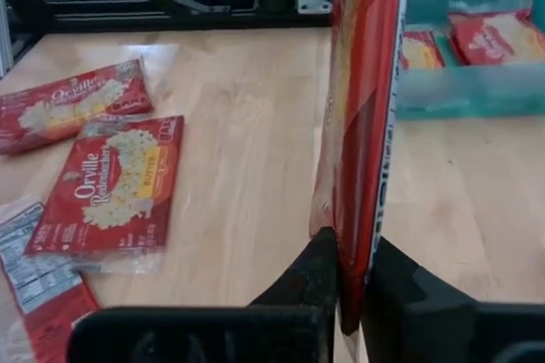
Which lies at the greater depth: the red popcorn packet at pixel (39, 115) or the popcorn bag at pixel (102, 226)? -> the red popcorn packet
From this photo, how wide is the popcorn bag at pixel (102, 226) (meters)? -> 0.108 meters
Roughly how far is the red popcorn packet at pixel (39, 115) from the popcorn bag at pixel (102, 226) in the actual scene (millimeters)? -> 193 millimeters
